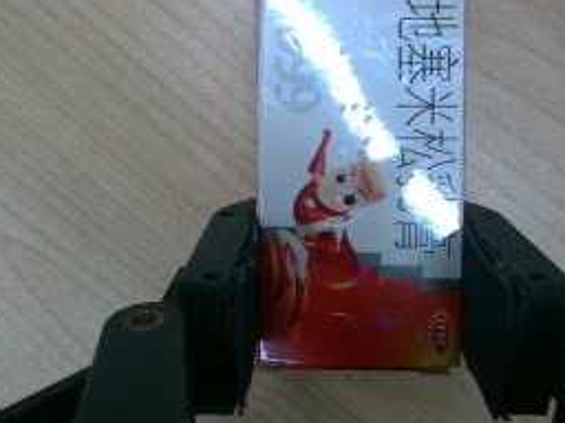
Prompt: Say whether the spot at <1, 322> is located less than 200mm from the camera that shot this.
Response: yep

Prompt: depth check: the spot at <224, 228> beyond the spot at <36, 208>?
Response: nope

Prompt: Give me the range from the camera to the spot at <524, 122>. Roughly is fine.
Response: The spot at <524, 122> sits about 116mm away.

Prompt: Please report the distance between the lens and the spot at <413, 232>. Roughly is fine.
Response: Its depth is about 88mm.

